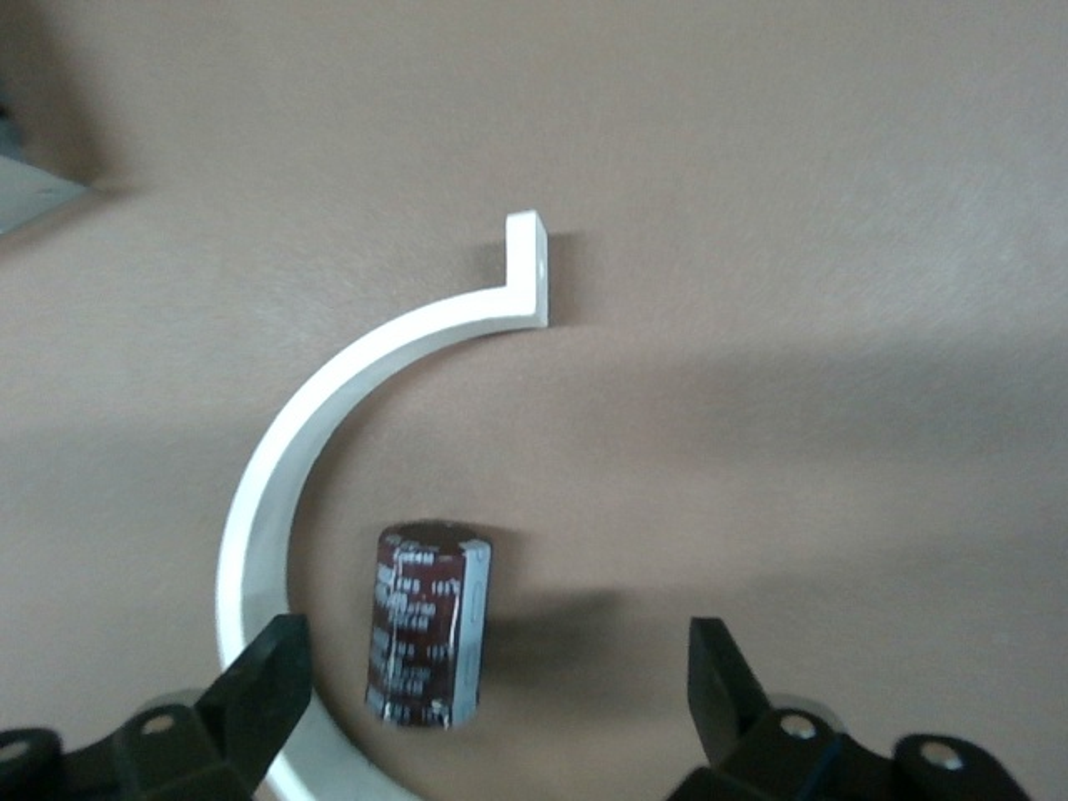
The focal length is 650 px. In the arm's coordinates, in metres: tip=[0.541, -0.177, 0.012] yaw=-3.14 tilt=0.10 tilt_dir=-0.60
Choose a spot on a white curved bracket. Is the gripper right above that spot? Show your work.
White curved bracket: at (321, 766)
Spot straight below the gripper: (510, 619)
Offset right in the image ~ -0.052 m
Offset up in the image ~ -0.038 m
Image right, in the arm's axes = (cos(yaw), sin(yaw)) = (cos(-3.14), sin(-3.14)) = (-1.000, -0.002)
Image up, in the arm's axes = (-sin(yaw), cos(yaw)) = (0.002, -1.000)
Move = offset right * image right + offset up * image up = -0.052 * (-1.000, -0.002) + (-0.038) * (0.002, -1.000) = (0.052, 0.038) m
Target = tip + move = (0.541, -0.177) + (0.052, 0.038) = (0.593, -0.139) m
Distance to move = sqrt(0.052**2 + 0.038**2) = 0.064 m
Lined up (within 0.02 m)? 0.064 >= 0.02, so no
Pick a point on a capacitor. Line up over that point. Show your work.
Capacitor: at (431, 571)
Spot straight below the gripper: (510, 619)
Offset right in the image ~ -0.015 m
Offset up in the image ~ 0.023 m
Image right, in the arm's axes = (cos(yaw), sin(yaw)) = (cos(-3.14), sin(-3.14)) = (-1.000, -0.002)
Image up, in the arm's axes = (-sin(yaw), cos(yaw)) = (0.002, -1.000)
Move = offset right * image right + offset up * image up = -0.015 * (-1.000, -0.002) + 0.023 * (0.002, -1.000) = (0.015, -0.023) m
Target = tip + move = (0.541, -0.177) + (0.015, -0.023) = (0.556, -0.200) m
Distance to move = sqrt(0.015**2 + (-0.023)**2) = 0.027 m
Already lined up (within 0.02 m)? 0.027 >= 0.02, so no
